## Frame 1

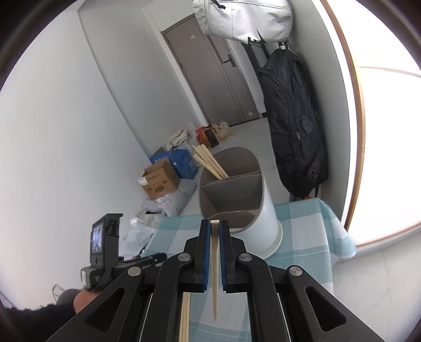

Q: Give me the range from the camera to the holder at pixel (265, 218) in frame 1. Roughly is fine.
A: The depth is 9 in.
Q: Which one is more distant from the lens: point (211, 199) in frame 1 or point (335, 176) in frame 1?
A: Farther: point (335, 176) in frame 1
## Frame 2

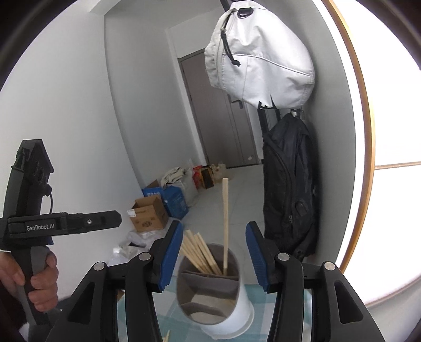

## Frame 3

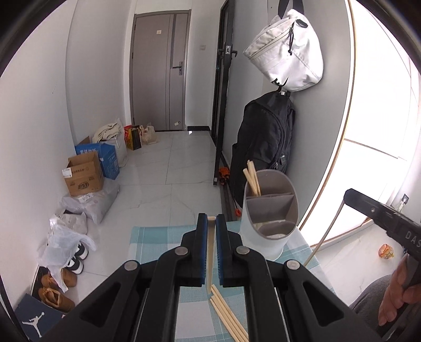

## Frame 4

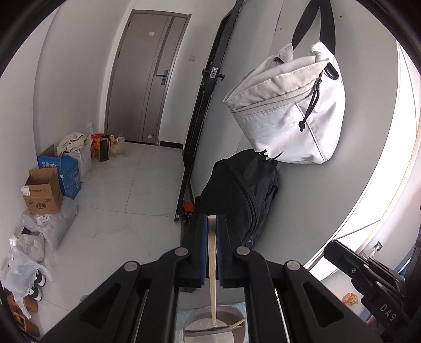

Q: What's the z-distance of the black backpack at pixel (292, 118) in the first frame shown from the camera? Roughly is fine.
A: Its depth is about 13 in.
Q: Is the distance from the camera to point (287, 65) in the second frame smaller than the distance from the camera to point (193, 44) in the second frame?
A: yes
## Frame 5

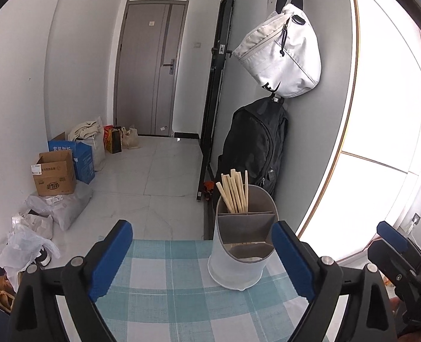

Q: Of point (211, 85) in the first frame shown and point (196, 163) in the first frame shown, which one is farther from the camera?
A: It's point (211, 85) in the first frame shown.
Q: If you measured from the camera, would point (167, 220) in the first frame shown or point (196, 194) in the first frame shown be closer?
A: point (167, 220) in the first frame shown
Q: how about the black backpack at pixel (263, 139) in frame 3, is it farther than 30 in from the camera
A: no
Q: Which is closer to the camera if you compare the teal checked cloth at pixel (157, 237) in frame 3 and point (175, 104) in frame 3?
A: The teal checked cloth at pixel (157, 237) in frame 3 is nearer the lens.
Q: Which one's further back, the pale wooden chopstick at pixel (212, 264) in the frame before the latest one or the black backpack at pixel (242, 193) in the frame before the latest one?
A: I'd go with the black backpack.
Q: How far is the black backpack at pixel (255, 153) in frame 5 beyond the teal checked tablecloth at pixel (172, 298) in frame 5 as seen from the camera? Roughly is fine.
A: By about 9 in.
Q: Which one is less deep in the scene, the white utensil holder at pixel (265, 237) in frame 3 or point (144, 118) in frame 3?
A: The white utensil holder at pixel (265, 237) in frame 3, by the look of it.
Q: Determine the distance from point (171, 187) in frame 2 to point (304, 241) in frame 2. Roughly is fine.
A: About 52 in.
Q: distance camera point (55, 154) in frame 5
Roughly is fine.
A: 32 in.
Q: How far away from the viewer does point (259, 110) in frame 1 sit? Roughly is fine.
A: 88 in, roughly.
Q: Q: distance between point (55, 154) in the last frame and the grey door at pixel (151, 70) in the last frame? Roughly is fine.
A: It comes to 68 in.
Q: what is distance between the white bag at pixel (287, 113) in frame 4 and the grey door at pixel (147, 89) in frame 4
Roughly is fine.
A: Roughly 86 in.
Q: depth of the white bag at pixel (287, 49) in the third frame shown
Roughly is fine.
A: It's about 11 in away.
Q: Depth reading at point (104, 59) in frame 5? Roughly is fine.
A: Depth: 64 in.
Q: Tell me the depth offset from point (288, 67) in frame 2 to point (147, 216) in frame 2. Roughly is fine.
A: Point (147, 216) in frame 2 sits 36 in further back.
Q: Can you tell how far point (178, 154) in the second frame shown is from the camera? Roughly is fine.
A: That's 81 in.
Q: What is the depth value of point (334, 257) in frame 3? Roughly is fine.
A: Roughly 27 in.
